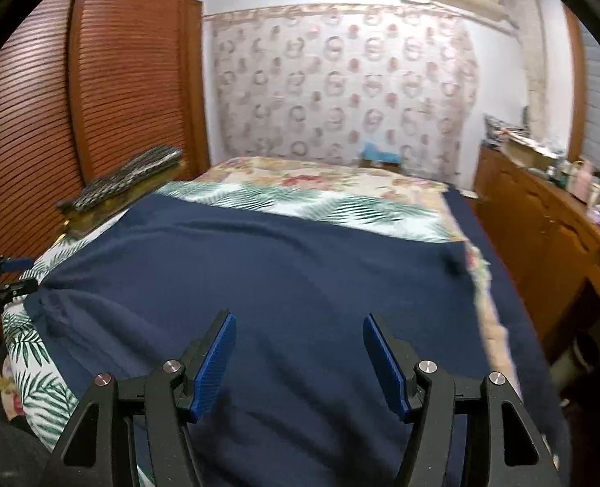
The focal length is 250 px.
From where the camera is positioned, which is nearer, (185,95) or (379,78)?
(185,95)

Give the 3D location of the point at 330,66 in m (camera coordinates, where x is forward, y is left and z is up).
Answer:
(1.636, -0.236, 1.376)

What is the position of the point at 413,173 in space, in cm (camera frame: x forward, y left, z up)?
(187.4, -90.7, 57.0)

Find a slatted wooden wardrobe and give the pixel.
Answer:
(97, 97)

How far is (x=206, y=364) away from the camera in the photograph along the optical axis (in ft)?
0.254

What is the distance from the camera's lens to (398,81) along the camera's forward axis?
156.5 cm

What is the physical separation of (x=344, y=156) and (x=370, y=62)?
838 mm

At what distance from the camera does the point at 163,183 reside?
1.665ft

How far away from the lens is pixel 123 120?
2.537ft

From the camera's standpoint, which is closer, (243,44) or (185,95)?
(185,95)

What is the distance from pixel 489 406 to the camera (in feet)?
0.159

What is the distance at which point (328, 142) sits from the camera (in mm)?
1981

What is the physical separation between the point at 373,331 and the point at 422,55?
84.30 inches

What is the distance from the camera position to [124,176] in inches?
15.91

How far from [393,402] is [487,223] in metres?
2.005

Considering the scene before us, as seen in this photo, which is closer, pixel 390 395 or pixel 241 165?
pixel 390 395

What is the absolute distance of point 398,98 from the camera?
164.0 cm

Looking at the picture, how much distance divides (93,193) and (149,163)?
0.484 ft
